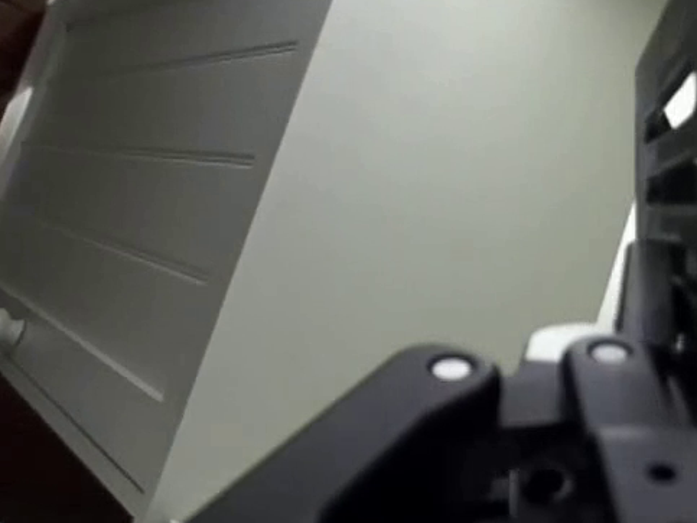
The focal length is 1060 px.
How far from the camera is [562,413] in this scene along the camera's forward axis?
0.403 feet

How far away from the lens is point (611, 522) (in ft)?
0.30

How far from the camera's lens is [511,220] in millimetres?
590

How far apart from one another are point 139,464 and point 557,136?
287 millimetres

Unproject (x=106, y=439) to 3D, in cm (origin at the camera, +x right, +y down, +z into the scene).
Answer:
(-13.2, 9.8, 61.6)

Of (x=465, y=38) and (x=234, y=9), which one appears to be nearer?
(x=465, y=38)

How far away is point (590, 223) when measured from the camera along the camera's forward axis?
0.62 m

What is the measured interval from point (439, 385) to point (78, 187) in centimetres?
81.5

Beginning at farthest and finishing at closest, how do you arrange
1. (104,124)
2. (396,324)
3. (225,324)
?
(104,124) → (396,324) → (225,324)

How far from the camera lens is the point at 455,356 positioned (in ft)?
0.42

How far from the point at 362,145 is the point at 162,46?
1.102 ft

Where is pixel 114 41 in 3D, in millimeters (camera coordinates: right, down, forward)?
(-209, -201, 981)

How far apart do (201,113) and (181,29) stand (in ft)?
0.47

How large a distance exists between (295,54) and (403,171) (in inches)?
3.24

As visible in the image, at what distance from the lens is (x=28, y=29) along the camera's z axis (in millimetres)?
1322

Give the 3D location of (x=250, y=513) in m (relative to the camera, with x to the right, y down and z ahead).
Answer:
(-0.009, 0.023, 0.102)

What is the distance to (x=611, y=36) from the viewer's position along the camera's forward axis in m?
0.62

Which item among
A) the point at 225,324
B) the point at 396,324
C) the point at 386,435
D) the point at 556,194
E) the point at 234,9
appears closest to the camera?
the point at 386,435

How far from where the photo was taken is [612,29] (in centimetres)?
61.8

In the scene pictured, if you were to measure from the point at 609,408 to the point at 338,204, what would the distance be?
1.408 ft

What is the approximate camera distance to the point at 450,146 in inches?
22.37

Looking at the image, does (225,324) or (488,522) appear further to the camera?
(225,324)

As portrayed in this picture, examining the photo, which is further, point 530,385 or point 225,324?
point 225,324
